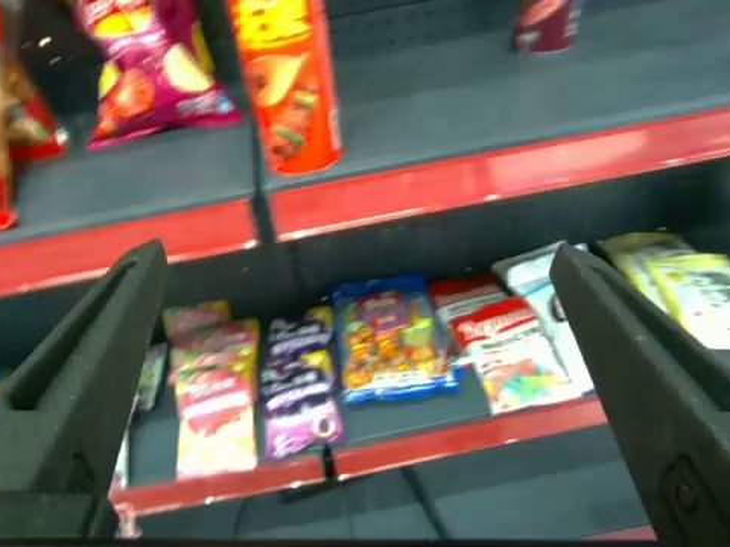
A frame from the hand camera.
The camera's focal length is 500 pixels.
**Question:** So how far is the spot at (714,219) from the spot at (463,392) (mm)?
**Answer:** 614 millimeters

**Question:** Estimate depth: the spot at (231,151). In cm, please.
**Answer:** It's about 44.7 centimeters away.

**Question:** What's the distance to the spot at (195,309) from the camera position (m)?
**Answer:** The camera is 0.841 meters from the spot at (195,309).

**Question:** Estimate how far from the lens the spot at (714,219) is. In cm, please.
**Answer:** 95.5 centimeters, roughly.

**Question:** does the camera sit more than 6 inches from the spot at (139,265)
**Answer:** no

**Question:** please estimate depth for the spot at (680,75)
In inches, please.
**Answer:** Looks like 18.3 inches.

